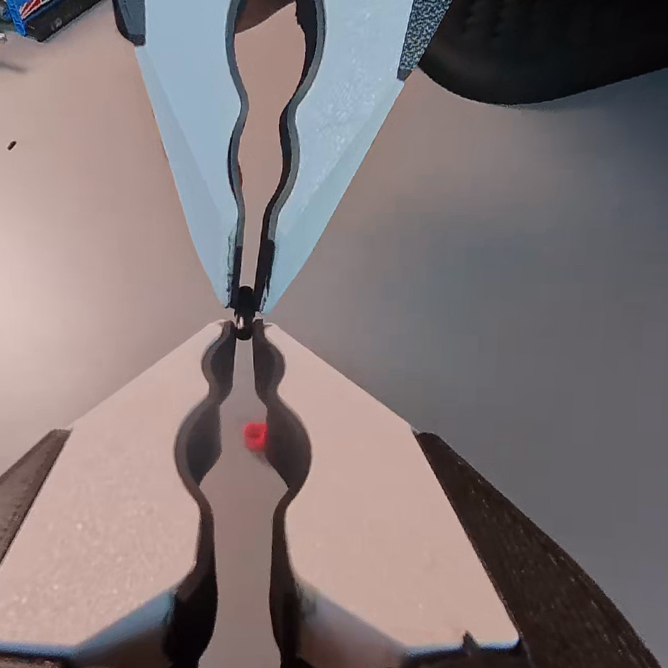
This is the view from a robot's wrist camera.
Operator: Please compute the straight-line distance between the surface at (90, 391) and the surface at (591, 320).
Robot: About 7.8 inches.
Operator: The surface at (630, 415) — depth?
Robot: About 8.8 inches.
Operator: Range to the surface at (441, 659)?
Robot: About 2.5 inches.
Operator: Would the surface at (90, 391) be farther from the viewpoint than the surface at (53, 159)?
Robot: Nope.
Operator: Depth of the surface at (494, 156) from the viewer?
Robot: About 12.0 inches.
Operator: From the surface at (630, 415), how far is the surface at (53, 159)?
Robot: About 10.9 inches.
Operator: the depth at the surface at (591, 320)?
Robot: About 9.7 inches.
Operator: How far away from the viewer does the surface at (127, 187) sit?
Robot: About 10.5 inches.
